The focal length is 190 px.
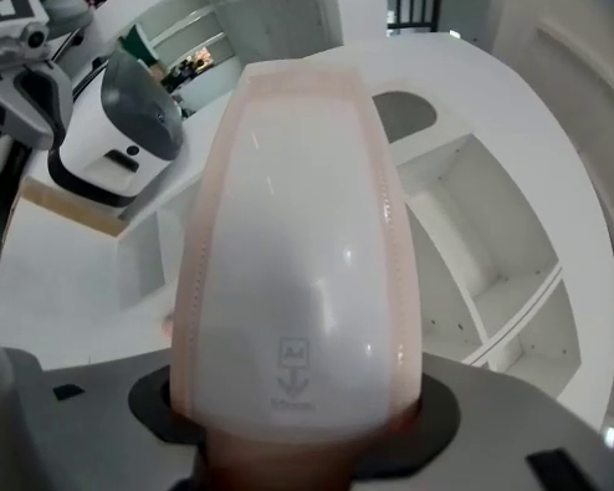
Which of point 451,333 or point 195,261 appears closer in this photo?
point 195,261

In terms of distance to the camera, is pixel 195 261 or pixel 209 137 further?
pixel 209 137

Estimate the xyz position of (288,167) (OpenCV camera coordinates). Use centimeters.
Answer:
(-0.9, -3.9, 9.0)

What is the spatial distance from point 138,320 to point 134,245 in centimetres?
26.4

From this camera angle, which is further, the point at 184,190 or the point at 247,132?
the point at 184,190

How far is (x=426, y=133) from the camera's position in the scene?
36.6cm

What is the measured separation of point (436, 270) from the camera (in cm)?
33.1

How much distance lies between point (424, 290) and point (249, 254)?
0.46 meters

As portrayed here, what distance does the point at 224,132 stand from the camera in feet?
0.31

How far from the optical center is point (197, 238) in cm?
7.9

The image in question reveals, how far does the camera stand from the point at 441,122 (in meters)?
0.37

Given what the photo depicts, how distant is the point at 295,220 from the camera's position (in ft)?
0.27

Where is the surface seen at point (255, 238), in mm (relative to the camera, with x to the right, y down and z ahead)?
(-22, -3, 80)

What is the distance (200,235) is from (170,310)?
25.37 inches

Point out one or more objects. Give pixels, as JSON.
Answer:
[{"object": "box", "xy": [297, 247]}]

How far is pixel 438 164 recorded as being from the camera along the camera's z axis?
0.43 m

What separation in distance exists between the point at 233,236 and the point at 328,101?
0.330ft

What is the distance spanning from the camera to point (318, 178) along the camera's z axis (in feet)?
0.29
